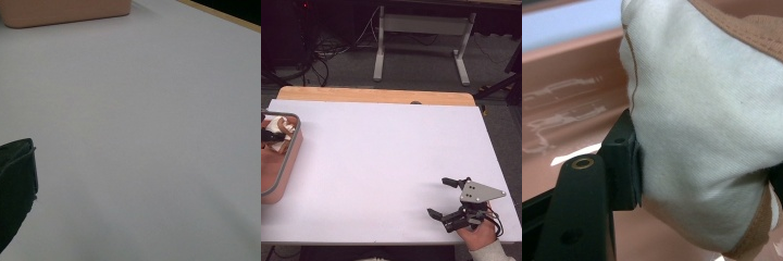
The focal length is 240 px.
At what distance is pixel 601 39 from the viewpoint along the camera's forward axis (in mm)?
116

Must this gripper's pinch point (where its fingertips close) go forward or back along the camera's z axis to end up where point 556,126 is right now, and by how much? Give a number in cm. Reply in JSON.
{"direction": "forward", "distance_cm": 5.6}

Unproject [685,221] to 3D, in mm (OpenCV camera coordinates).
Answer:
(12, 32, 82)

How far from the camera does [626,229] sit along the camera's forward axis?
0.482ft

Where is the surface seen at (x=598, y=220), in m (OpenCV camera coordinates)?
(-0.012, 0.021, 0.056)

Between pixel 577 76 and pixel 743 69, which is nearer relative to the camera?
pixel 743 69

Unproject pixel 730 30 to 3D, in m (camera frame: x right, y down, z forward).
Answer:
(0.021, -0.027, 0.061)

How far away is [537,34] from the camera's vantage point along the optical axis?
0.597 feet

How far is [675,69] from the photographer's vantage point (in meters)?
0.07

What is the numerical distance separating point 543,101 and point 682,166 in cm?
10.9

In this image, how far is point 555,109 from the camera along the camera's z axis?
6.39 inches

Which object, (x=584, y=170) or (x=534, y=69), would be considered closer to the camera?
(x=584, y=170)

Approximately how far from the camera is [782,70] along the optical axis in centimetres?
6.0

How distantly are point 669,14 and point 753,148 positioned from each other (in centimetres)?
4.5

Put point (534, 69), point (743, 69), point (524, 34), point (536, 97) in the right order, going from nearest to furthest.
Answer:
point (743, 69) → point (534, 69) → point (536, 97) → point (524, 34)

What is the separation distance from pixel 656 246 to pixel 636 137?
9.0 centimetres

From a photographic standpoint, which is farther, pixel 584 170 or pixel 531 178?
pixel 531 178

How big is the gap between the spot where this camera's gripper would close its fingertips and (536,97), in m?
0.10

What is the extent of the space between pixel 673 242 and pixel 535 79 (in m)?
0.12

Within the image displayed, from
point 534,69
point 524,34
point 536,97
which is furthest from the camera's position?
point 524,34

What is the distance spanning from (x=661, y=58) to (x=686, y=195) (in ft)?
0.14

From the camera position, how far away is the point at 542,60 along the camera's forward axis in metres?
0.12

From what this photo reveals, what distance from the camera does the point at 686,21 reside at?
0.06 meters

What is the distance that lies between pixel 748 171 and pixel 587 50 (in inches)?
3.71

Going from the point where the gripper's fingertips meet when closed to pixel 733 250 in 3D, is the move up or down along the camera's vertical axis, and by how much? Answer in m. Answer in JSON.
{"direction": "down", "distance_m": 0.042}

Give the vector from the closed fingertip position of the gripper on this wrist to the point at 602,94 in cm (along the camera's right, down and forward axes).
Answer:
(-5.9, -2.7, 5.7)

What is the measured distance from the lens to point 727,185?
70mm
